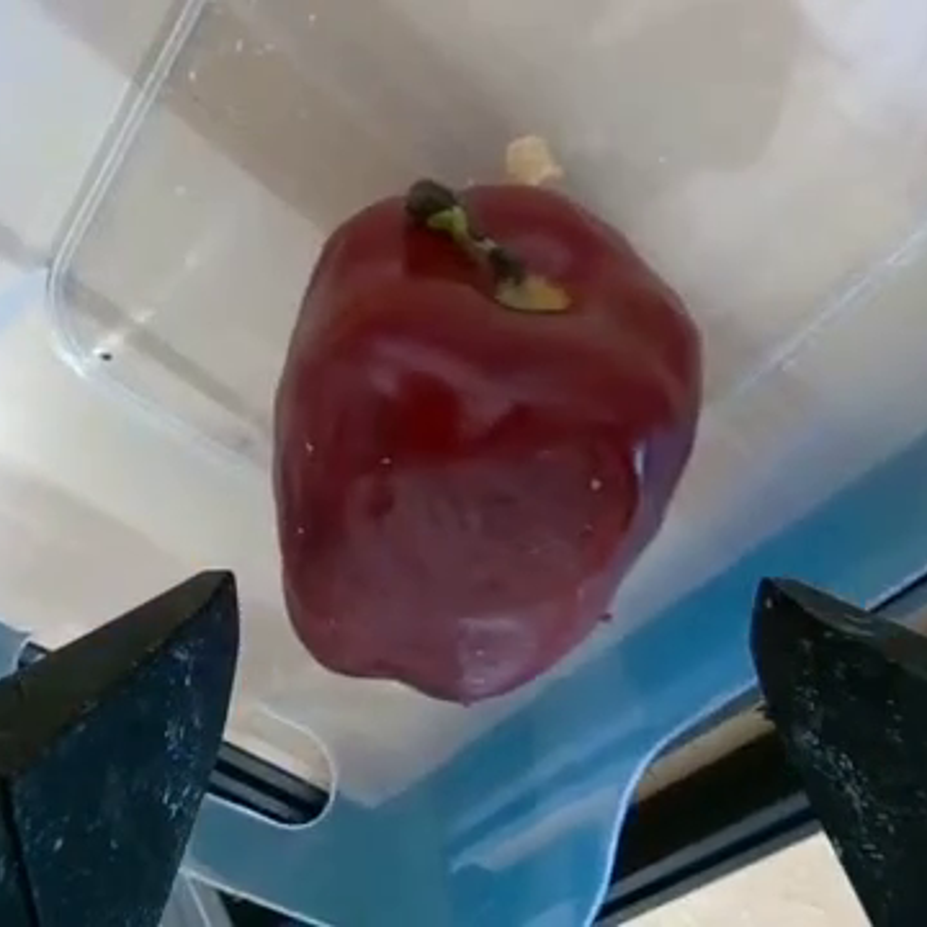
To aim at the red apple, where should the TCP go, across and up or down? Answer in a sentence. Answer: You point straight at the red apple after moving 0.3cm left and 2.2cm up.
